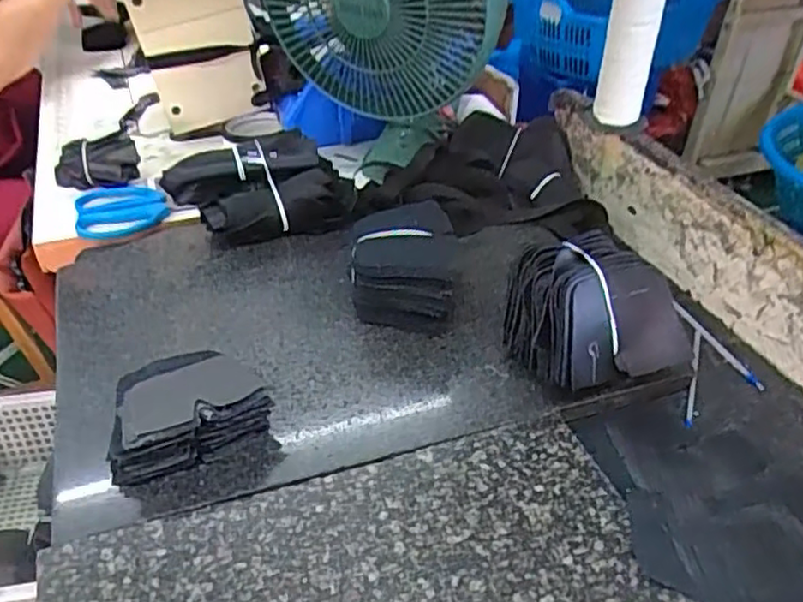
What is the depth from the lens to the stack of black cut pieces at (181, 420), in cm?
45.8
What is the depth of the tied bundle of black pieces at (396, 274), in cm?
56.6
